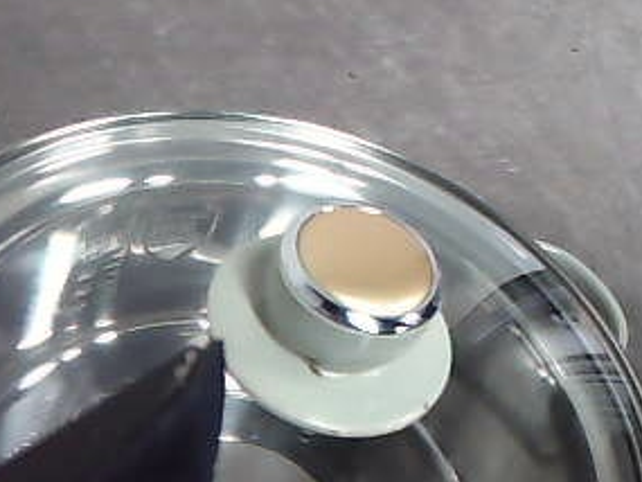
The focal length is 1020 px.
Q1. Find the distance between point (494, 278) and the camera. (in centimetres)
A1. Roughly 38.7 centimetres.

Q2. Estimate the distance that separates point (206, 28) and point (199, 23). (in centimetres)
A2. Roughly 0.6 centimetres.

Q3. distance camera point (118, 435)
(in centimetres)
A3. Roughly 10.6 centimetres.

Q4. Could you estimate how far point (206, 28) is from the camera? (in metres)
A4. Roughly 0.645 metres.

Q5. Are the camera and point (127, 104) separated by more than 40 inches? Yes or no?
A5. No.

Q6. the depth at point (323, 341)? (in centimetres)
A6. Roughly 26.7 centimetres.

